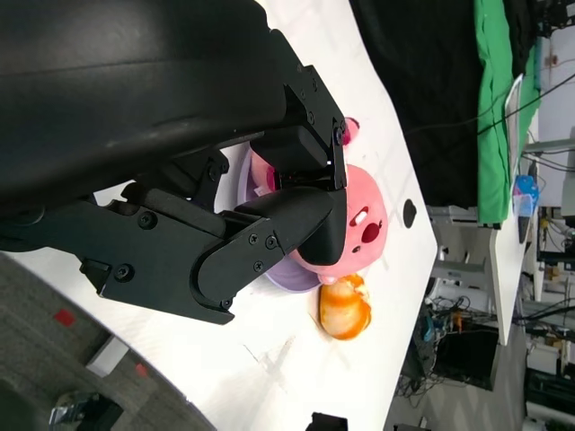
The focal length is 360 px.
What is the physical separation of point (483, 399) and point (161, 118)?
498.6cm

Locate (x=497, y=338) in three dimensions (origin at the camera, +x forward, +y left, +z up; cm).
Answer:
(247.2, -143.4, -86.0)

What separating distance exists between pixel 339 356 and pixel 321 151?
1.475 feet

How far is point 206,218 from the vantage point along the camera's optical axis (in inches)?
3.90

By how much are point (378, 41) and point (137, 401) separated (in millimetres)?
1174

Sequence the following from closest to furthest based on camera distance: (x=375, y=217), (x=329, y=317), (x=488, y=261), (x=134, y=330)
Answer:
1. (x=134, y=330)
2. (x=375, y=217)
3. (x=329, y=317)
4. (x=488, y=261)

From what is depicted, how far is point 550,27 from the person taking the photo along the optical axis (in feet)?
3.554

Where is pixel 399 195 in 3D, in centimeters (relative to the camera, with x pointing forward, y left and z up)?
(68.0, -20.4, 3.9)

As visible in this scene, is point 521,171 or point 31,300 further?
point 521,171

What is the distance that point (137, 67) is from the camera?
0.206 ft

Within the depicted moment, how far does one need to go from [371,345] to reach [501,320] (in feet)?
3.172

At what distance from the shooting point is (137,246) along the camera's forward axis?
3.26 inches

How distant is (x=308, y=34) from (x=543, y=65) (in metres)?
1.492

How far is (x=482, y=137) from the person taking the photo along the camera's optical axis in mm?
884

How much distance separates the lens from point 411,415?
2.531m

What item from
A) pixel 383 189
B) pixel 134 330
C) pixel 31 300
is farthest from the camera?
pixel 31 300

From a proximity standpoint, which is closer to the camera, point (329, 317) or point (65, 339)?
point (329, 317)

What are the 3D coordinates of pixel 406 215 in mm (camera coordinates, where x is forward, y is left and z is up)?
(710, -227, 1)

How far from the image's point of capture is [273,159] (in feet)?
0.467

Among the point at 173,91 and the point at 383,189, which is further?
the point at 383,189

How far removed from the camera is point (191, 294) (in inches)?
3.75

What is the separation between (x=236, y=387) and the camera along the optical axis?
0.365m

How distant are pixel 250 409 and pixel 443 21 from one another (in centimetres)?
82.0
